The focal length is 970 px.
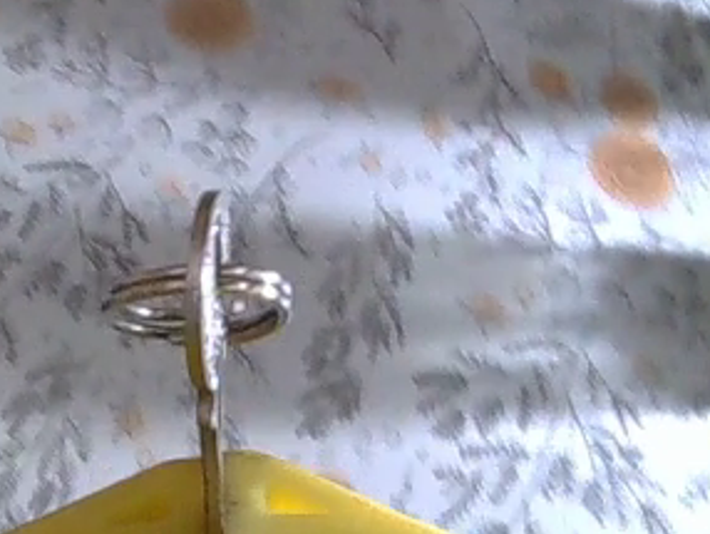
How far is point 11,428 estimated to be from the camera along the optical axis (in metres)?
0.33

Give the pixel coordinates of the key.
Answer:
(207, 363)

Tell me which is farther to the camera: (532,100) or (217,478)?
(532,100)

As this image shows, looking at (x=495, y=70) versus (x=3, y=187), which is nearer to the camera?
(x=3, y=187)

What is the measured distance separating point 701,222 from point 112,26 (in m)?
0.27

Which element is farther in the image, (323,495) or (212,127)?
(212,127)

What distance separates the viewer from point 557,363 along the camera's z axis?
40.0 cm

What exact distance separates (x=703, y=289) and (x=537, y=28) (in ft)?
0.48

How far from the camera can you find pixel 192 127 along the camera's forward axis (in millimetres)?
406

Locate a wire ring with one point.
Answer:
(197, 299)

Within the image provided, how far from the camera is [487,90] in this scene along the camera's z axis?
456 mm

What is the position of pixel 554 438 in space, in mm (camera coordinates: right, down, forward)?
(72, 62, 385)

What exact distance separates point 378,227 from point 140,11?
14.8 centimetres

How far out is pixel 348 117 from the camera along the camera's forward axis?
0.43 metres

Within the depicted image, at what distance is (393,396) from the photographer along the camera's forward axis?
0.38m

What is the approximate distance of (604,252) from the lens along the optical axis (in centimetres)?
43.0

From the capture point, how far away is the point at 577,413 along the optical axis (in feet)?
1.29

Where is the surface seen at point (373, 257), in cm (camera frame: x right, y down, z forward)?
(0.7, -0.5, 40.0)

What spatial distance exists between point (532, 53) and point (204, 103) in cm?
16.4
